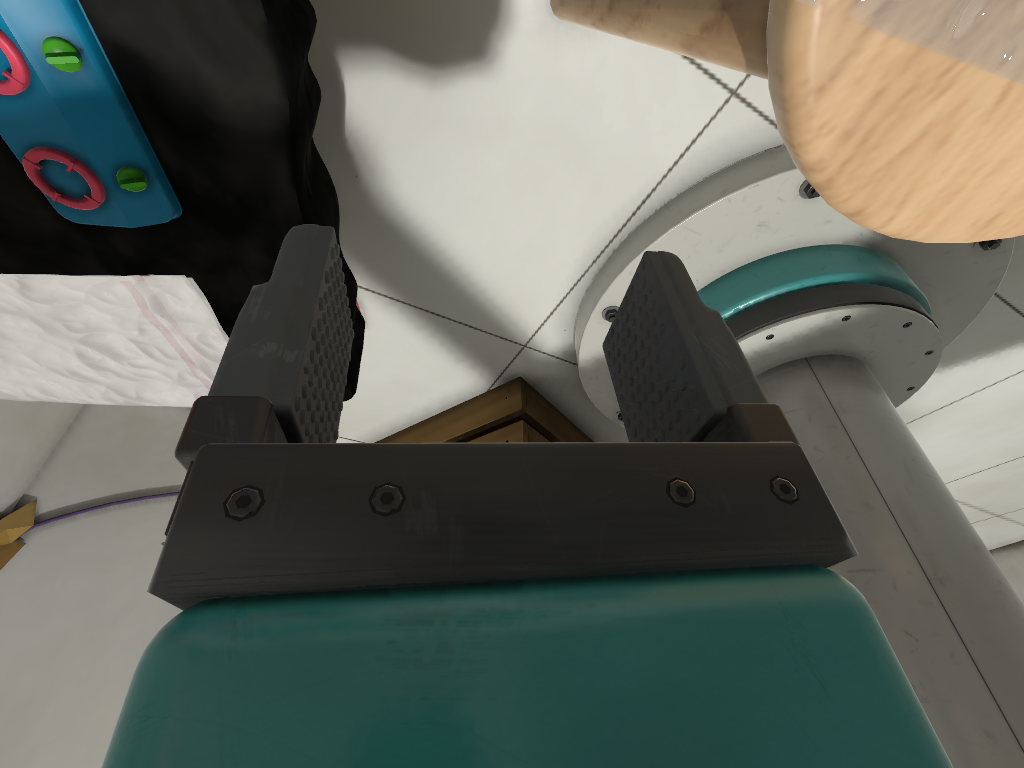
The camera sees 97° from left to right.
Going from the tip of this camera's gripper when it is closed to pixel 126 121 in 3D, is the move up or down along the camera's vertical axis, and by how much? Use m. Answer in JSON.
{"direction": "up", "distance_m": 0.095}

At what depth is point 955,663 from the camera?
347 mm

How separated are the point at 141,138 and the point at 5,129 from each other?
0.050 m

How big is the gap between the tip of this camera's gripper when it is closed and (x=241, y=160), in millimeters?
185

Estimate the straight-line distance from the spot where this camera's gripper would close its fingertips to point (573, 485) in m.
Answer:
0.075

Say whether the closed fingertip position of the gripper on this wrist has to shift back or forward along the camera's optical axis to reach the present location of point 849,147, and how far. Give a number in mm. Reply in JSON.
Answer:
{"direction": "forward", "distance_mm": 53}

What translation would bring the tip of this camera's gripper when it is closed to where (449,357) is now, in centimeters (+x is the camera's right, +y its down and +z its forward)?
(-9.3, -1.7, 59.9)

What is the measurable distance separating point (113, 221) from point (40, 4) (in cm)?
9.2

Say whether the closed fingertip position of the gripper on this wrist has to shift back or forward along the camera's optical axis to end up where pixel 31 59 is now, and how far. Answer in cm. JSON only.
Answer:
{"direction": "forward", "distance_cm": 5.2}

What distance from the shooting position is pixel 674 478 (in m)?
0.071

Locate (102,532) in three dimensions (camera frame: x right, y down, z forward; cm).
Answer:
(-56.7, 20.6, 63.3)

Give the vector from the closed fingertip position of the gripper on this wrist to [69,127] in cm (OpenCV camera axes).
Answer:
(-18.8, -8.8, 7.2)

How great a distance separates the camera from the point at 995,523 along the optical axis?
1388mm

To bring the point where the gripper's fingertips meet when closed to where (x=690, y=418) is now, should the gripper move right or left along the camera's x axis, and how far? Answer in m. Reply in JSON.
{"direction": "right", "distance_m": 0.044}

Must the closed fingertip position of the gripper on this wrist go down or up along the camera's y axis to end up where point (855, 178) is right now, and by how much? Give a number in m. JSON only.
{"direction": "up", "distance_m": 0.061}

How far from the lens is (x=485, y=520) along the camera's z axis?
0.062 m

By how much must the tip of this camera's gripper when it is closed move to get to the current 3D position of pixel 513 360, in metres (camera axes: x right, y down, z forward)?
(0.009, -0.013, 0.608)

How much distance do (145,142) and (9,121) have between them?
4.7 centimetres

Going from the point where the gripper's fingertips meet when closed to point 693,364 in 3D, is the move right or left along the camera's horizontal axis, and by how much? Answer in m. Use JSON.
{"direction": "right", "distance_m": 0.045}

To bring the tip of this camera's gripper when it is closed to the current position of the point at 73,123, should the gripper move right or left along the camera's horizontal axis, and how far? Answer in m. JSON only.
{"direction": "left", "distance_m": 0.186}
